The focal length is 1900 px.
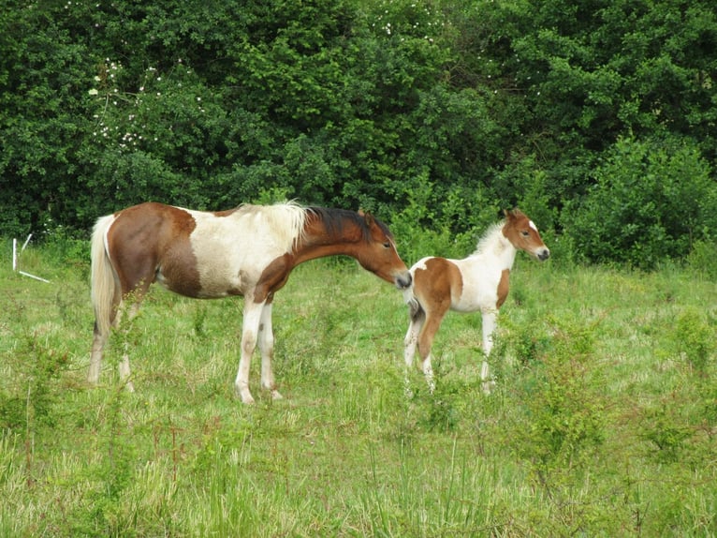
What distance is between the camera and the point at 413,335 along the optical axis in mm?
18797

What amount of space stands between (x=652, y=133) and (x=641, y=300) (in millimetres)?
15294

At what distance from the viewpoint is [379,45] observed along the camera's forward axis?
145 feet

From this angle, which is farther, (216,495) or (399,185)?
(399,185)

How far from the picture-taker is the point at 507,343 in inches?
624

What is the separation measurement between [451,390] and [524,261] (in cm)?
2309

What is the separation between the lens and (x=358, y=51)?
44.1 m

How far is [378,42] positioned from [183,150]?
17.3 feet

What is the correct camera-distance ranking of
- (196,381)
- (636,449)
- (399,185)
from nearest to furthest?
(636,449) → (196,381) → (399,185)

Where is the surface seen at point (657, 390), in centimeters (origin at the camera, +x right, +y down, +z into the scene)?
(271, 110, 1717)

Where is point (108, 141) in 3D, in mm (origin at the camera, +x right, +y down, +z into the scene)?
(-5300, -2685, 40125)

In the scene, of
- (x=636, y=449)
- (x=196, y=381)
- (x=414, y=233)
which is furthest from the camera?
(x=414, y=233)

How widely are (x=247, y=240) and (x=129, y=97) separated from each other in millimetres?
25213

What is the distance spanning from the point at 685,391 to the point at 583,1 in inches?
1188

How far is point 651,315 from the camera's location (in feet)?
85.0

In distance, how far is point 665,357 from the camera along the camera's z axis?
16.5m

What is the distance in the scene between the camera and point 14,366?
1355 cm

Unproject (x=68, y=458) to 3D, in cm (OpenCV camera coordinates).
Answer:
(-187, 122, 1221)

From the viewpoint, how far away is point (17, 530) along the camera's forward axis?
385 inches

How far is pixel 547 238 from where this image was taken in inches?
1521

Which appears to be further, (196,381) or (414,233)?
(414,233)

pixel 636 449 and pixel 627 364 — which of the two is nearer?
pixel 636 449

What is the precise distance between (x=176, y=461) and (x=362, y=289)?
1974 cm
